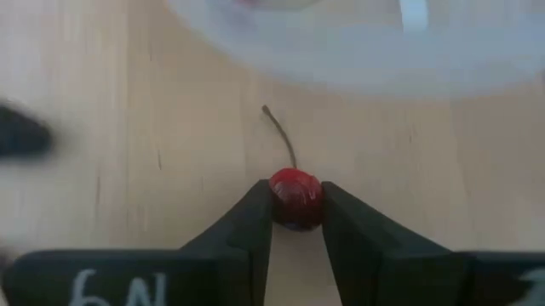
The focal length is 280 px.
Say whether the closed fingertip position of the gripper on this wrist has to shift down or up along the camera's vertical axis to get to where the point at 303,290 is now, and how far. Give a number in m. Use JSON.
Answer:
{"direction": "down", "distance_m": 0.034}

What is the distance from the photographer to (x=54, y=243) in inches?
4.02

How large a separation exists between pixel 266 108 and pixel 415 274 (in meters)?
0.083

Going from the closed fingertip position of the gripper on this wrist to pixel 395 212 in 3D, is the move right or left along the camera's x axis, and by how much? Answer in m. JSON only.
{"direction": "right", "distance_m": 0.039}

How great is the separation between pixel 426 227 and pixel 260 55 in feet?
0.327

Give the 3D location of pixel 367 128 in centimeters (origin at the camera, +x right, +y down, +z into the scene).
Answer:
(4.0, -1.0, 11.8)

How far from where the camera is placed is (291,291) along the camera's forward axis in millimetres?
104

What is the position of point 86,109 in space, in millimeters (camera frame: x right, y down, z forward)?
(-76, -18, 112)

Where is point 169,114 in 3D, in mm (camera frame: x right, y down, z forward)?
(-43, -16, 114)

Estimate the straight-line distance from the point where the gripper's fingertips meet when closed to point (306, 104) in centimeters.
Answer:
4.0

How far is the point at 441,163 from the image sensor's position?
11.7 centimetres

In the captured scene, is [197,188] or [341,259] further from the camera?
[197,188]

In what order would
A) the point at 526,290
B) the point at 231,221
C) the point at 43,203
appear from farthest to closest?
1. the point at 43,203
2. the point at 231,221
3. the point at 526,290

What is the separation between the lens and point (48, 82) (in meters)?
0.113

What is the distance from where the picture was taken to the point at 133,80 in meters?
0.115

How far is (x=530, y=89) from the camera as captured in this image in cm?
12.4

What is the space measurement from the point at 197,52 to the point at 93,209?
0.248ft

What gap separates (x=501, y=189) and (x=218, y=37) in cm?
13.7

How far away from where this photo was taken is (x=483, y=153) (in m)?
0.118

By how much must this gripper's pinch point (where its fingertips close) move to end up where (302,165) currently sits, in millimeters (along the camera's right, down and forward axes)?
(2, -13, 4)

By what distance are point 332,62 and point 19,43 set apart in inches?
5.22

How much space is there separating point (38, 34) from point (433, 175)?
17.7 cm

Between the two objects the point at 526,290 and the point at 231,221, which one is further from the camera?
the point at 231,221

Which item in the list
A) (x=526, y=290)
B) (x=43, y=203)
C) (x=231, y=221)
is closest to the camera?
(x=526, y=290)

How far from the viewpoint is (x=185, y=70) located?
4.61 inches

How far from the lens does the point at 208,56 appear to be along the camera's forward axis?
119 millimetres

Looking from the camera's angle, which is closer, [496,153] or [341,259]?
[341,259]
